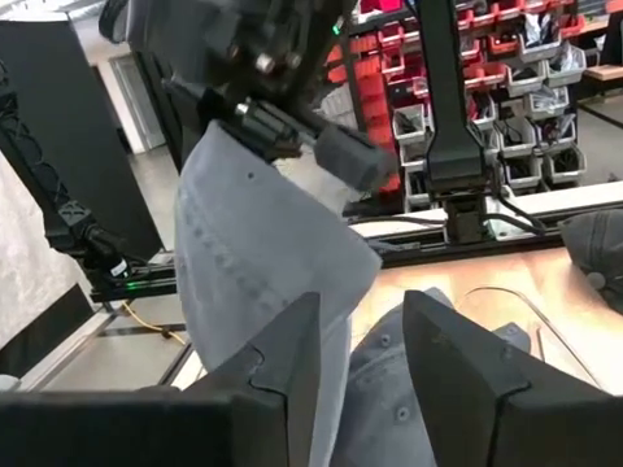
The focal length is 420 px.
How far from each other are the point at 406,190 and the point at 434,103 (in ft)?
5.805

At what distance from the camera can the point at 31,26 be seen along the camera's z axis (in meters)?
2.613

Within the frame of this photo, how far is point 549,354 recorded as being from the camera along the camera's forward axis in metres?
0.377

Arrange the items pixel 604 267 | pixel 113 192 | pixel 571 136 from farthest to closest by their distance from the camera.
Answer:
1. pixel 113 192
2. pixel 571 136
3. pixel 604 267

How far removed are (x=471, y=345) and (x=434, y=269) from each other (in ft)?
1.684

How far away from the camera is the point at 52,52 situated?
2.744 m

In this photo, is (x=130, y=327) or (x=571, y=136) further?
(x=130, y=327)

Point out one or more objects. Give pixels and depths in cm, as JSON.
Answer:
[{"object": "hanging hat", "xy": [265, 260], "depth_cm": 19.4}]

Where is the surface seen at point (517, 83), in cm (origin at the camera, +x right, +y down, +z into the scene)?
(90.8, -66.1, 181.1)

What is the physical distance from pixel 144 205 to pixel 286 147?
11.628ft

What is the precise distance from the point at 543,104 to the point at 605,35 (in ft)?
1.172

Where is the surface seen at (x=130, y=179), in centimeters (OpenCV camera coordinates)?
(-144.5, -43.0, 334.5)

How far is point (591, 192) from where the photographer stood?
0.624 metres

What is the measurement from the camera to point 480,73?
1.895 metres

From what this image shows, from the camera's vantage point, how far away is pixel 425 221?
666 millimetres

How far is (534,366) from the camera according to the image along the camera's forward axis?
0.063 meters

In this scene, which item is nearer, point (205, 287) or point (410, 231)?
point (205, 287)

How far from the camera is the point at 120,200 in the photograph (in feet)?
10.417
